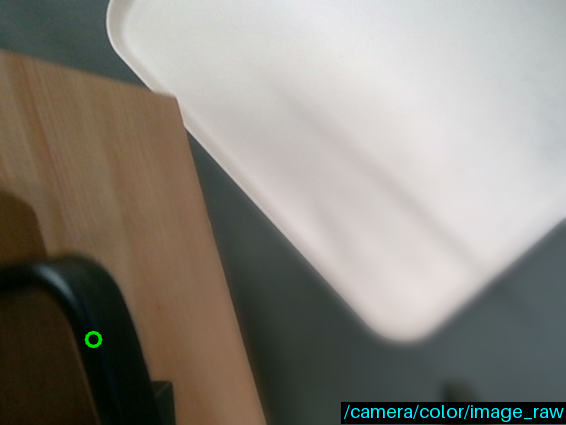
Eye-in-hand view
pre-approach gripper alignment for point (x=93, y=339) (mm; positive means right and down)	-46, -35
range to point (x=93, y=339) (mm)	105
